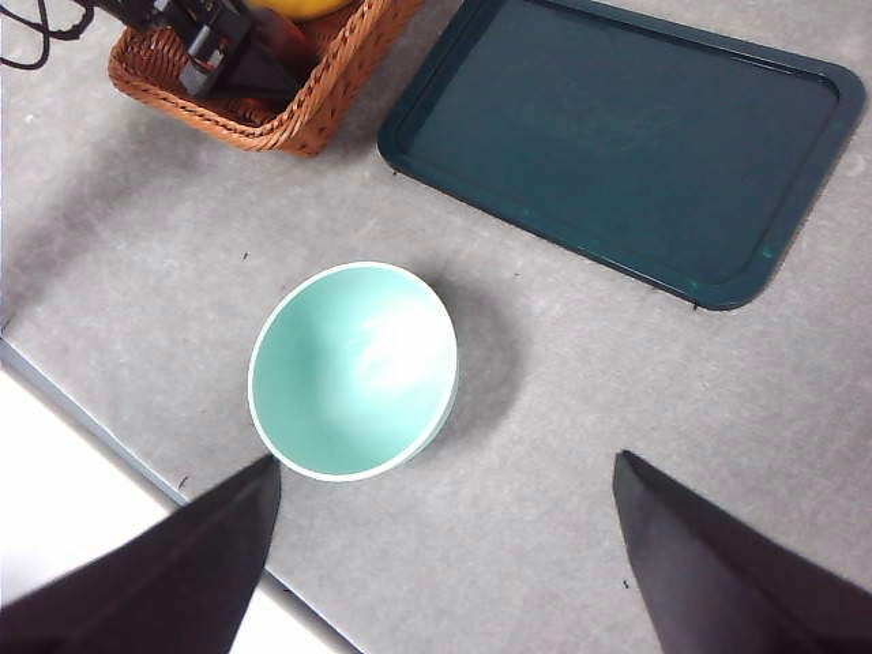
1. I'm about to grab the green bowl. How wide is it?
126 millimetres
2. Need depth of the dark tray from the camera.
380 millimetres
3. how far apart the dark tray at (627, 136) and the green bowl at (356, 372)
223 millimetres
